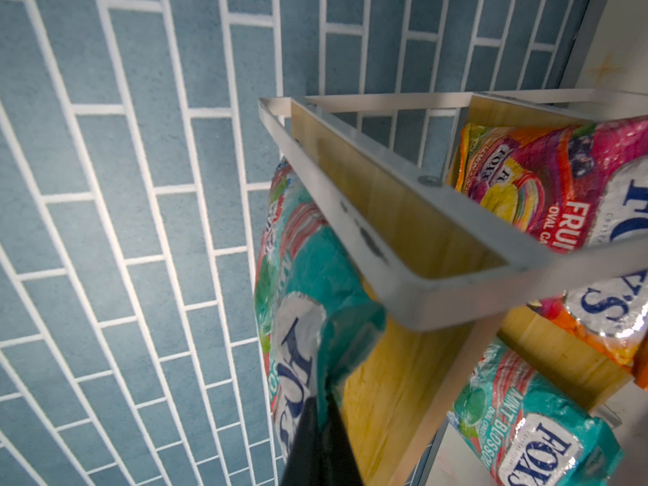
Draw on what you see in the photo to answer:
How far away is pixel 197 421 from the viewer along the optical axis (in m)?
0.380

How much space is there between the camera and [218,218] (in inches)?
11.02

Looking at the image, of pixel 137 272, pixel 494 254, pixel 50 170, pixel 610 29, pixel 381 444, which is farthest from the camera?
pixel 610 29

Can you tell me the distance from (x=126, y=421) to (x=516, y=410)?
43.5 cm

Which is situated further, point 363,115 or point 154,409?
point 154,409

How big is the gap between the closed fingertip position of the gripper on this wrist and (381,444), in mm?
61

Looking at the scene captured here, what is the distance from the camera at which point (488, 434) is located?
24.7cm

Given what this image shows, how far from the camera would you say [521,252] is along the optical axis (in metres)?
0.061

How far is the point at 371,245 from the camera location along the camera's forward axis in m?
0.063

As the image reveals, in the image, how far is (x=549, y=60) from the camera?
0.341 m

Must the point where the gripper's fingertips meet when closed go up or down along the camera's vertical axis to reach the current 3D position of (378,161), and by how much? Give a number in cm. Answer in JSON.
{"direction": "up", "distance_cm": 8.3}

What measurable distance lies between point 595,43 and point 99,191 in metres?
0.515

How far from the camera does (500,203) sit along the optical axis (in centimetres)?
21.1

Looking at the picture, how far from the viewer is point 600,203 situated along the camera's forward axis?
170 millimetres

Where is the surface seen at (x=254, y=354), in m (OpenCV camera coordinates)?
(-0.094, 0.143, 0.365)

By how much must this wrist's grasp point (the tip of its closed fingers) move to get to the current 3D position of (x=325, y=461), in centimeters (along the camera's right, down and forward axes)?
(0.4, -0.4, -2.7)

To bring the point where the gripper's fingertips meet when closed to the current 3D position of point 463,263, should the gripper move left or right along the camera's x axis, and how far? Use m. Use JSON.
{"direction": "right", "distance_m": 0.039}

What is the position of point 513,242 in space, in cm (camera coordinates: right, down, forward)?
(4.3, 0.0, 6.4)

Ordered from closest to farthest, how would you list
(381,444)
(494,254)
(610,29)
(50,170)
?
(494,254) < (381,444) < (50,170) < (610,29)

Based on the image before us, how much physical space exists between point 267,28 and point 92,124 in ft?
0.522

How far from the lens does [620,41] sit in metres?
0.292

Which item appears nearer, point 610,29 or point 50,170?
point 50,170

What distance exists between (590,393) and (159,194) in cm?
37.7

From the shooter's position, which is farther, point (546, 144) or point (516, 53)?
point (516, 53)

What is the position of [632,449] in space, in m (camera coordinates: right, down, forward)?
(0.345, 0.216, 0.304)

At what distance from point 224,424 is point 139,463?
4.87 inches

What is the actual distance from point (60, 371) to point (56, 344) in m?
0.035
